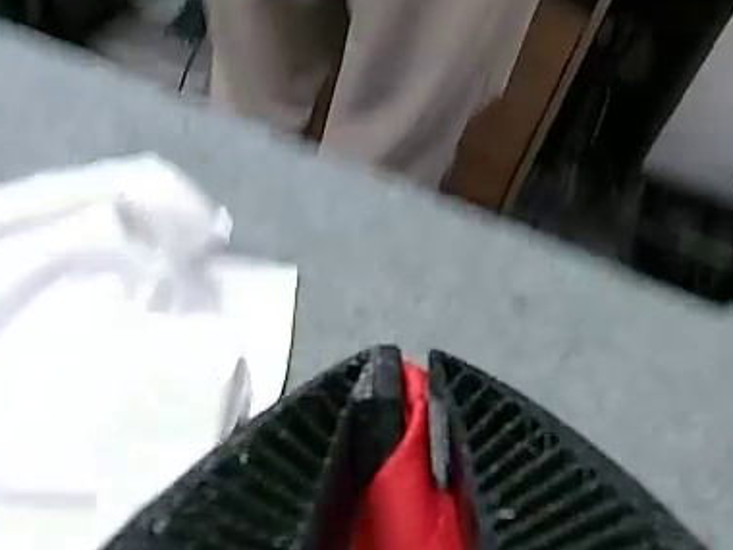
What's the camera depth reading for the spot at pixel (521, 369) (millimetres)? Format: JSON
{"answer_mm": 541}
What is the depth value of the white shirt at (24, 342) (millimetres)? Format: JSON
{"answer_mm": 444}
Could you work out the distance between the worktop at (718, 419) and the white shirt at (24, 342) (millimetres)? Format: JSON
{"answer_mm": 399}
